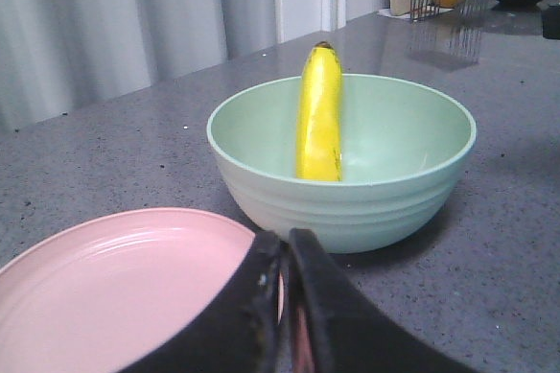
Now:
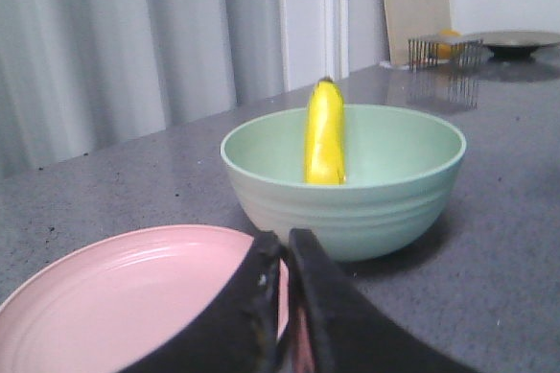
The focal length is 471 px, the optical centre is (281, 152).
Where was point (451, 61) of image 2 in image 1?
[454, 10]
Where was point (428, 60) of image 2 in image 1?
[430, 9]
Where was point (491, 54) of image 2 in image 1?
[496, 2]
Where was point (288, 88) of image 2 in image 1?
[281, 39]
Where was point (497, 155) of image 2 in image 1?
[500, 126]
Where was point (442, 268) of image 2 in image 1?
[440, 261]
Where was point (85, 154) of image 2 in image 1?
[64, 114]
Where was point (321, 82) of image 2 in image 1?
[318, 48]
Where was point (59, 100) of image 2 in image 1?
[33, 54]
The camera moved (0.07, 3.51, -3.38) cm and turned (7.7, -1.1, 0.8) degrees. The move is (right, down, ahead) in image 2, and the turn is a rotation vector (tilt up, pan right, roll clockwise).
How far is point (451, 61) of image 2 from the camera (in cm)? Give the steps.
In image 1: (454, 10)
Lens distortion: small
Corrected for the turn = (454, 10) rotated by (-7.7, 1.1, -0.8) degrees = (457, 74)
Parallax in y = 74 − 61 = 13 px
Pixels from centre = 74 − 152 = -78 px
Depth = (focal length × move down − pixels from centre × move ahead) / parallax = (471 × 3.51 − (-78) × (-3.38)) / 13 = (1653.21 − 263.64) / 13 = 1389.57 / 13 = 106.9 cm
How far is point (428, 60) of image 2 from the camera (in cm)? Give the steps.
In image 1: (430, 9)
Lens distortion: small
Corrected for the turn = (430, 9) rotated by (-7.7, 1.1, -0.8) degrees = (434, 73)
Parallax in y = 73 − 60 = 13 px
Pixels from centre = 73 − 152 = -79 px
Depth = (focal length × move down − pixels from centre × move ahead) / parallax = (471 × 3.51 − (-79) × (-3.38)) / 13 = (1653.21 − 267.02) / 13 = 1386.19 / 13 = 106.6 cm
